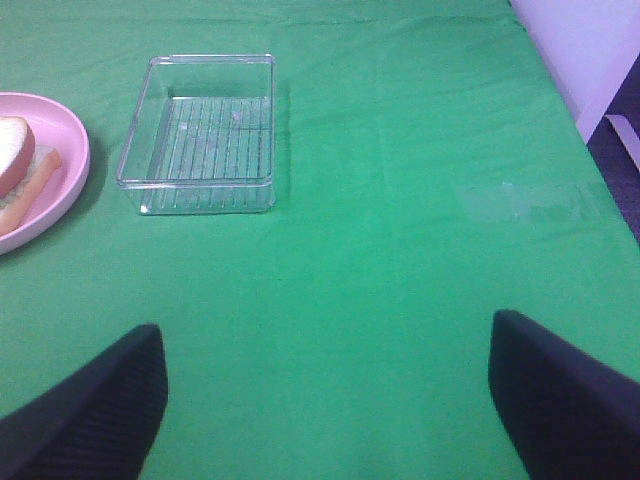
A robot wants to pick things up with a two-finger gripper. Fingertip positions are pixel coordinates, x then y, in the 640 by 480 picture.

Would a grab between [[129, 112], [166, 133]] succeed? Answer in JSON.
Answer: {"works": true}

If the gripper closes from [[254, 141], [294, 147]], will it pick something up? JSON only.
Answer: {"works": true}

